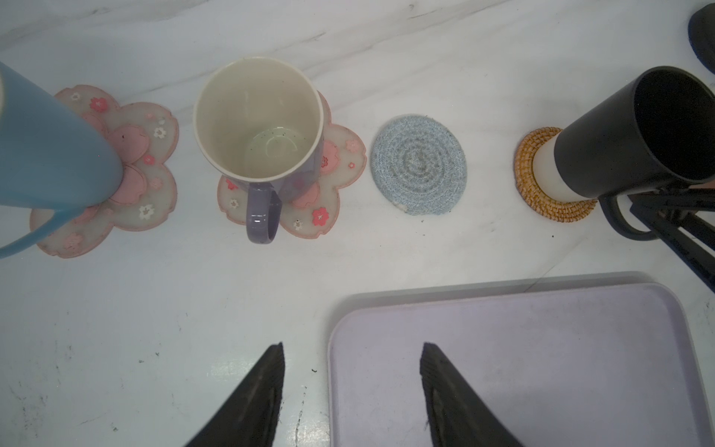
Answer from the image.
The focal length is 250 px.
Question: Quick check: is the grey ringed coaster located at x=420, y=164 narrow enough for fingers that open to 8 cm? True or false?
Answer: False

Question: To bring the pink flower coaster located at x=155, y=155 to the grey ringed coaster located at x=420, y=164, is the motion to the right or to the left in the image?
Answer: right

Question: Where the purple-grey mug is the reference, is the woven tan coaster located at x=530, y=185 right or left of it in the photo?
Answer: right

